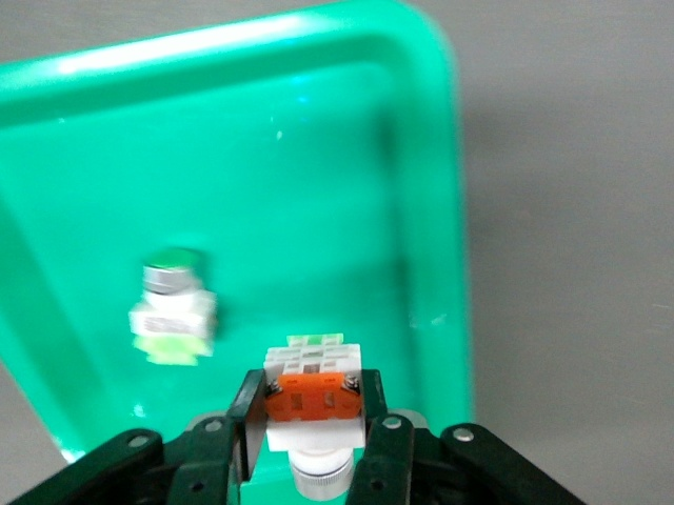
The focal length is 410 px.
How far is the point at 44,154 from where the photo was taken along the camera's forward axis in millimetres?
217

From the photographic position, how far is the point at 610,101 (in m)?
0.222

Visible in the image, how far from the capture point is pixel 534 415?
0.318m

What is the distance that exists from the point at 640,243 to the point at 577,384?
11.7 cm

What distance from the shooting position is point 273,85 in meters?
0.209

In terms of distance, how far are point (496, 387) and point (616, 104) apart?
0.202 metres

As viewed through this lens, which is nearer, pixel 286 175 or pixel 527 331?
pixel 286 175

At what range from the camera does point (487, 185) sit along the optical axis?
0.238 meters

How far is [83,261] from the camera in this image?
24.3 centimetres

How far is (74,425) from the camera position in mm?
261

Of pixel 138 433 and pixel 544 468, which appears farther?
pixel 544 468

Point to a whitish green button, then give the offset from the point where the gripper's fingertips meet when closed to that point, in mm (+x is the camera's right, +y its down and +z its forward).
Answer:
(313, 395), offset (0, -11, -13)

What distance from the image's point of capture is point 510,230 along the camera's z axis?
0.251 meters

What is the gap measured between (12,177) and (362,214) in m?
0.194

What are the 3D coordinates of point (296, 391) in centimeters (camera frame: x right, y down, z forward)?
(-1.6, 5.0, 15.0)

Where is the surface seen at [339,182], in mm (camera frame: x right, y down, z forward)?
(0, -42, 232)

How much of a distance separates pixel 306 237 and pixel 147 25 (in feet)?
0.437

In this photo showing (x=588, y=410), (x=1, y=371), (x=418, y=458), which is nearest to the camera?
(x=418, y=458)
